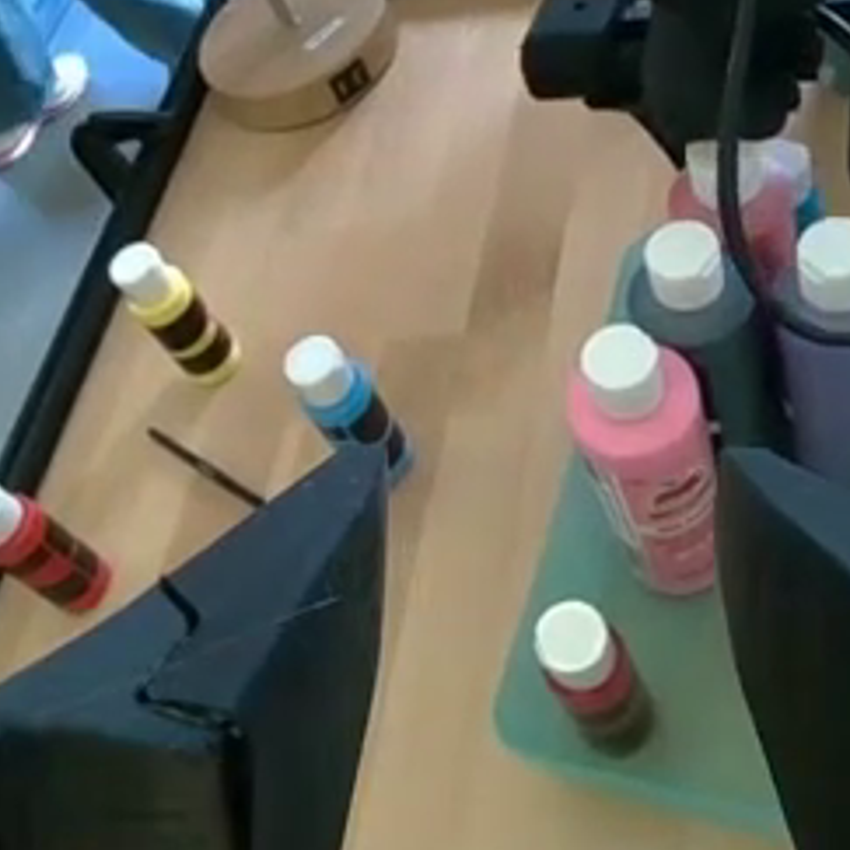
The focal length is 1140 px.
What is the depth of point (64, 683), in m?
0.06
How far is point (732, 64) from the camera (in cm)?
36.2
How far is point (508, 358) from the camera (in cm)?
61.4
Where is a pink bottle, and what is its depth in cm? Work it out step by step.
Position in the image: (631, 393)
Opposite edges: (594, 475), (709, 443)
Apparent size = sqrt((709 - 594)**2 + (475 - 443)**2) = 119 px
Physical size ~ 4.4 cm
Depth = focal length * physical size / apparent size = 1140 * 4.4 / 119 = 42.2 cm
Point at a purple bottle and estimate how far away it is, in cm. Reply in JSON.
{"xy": [841, 379], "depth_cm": 41.8}
